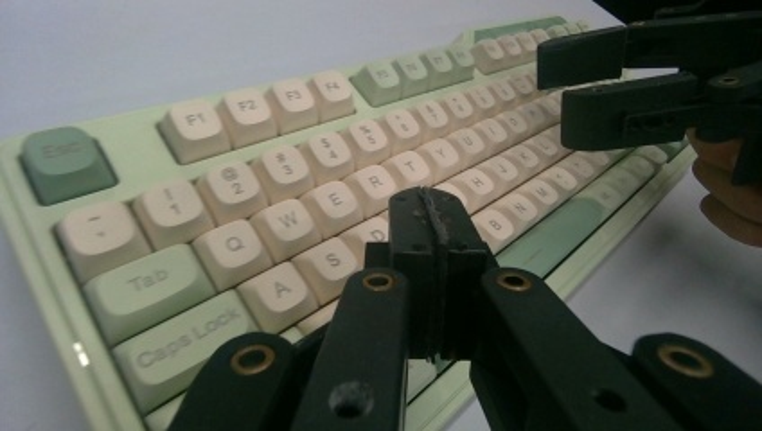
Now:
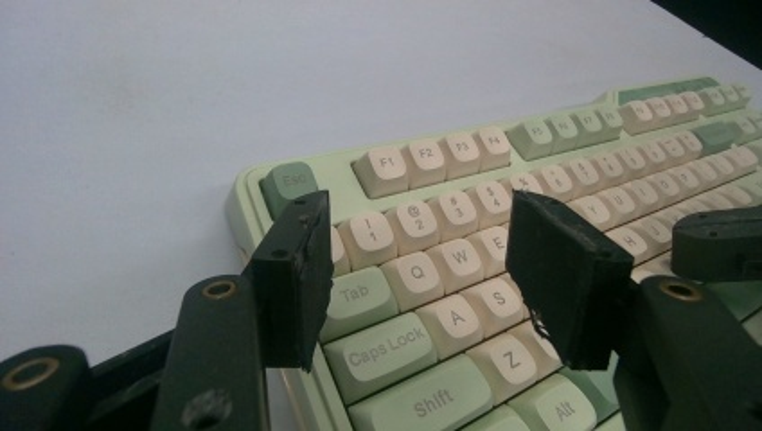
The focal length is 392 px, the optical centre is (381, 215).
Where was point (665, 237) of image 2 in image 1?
[513, 174]
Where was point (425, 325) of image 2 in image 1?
[244, 303]
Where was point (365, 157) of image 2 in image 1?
[167, 115]
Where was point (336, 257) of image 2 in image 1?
[122, 241]
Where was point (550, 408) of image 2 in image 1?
hidden
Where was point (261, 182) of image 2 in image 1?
[21, 158]
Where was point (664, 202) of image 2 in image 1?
[513, 139]
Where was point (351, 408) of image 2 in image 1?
[148, 417]
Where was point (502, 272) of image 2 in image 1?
[341, 230]
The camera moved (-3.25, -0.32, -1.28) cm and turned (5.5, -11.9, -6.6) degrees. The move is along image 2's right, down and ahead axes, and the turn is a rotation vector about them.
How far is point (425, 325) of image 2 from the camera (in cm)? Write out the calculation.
Match in image 1: (244, 303)
Lens distortion: small
Without the rotation = (244, 303) rotated by (-5.5, 11.9, 6.6) degrees = (317, 326)
Shift in x = 317 - 425 = -108 px
Pixels from centre = 317 - 381 = -64 px
Depth = (focal length × move right - pixels from centre × move ahead) / shift = (392 × (-3.25) - (-64) × (-1.28)) / (-108) = (-1274 - 81.92) / (-108) = -1355.92 / (-108) = 12.6 cm
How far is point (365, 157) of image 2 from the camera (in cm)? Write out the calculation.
Match in image 1: (167, 115)
Lens distortion: small
Without the rotation = (167, 115) rotated by (-5.5, 11.9, 6.6) degrees = (275, 144)
Shift in x = 275 - 365 = -90 px
Pixels from centre = 275 - 381 = -106 px
Depth = (focal length × move right - pixels from centre × move ahead) / shift = (392 × (-3.25) - (-106) × (-1.28)) / (-90) = (-1274 - 135.68) / (-90) = -1409.68 / (-90) = 15.7 cm
